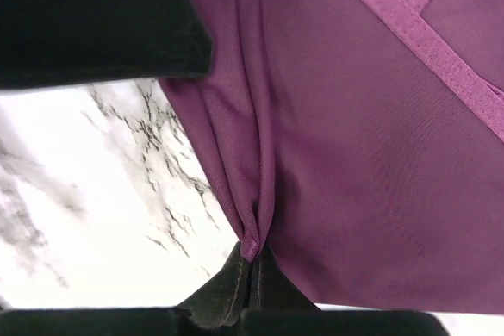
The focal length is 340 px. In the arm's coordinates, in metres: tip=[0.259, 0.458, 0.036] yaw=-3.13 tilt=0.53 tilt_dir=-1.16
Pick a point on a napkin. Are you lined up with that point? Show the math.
Napkin: at (253, 237)
Going straight down, the gripper lands at: (262, 234)
Offset right in the picture ≈ 0.003 m
Offset up in the picture ≈ 0.012 m
Picture right, in the arm's axes = (cos(yaw), sin(yaw)) = (cos(-3.13), sin(-3.13)) = (-1.000, -0.012)
Picture up, in the arm's axes = (-sin(yaw), cos(yaw)) = (0.012, -1.000)
Move = offset right × picture right + offset up × picture up = 0.003 × (-1.000, -0.012) + 0.012 × (0.012, -1.000) = (-0.003, -0.012) m
Goal = tip + move = (0.259, 0.458) + (-0.003, -0.012) = (0.256, 0.446) m
Distance to move = √((-0.003)² + (-0.012)²) = 0.012 m
Lined up (within 0.02 m)? 0.012 < 0.02, so yes
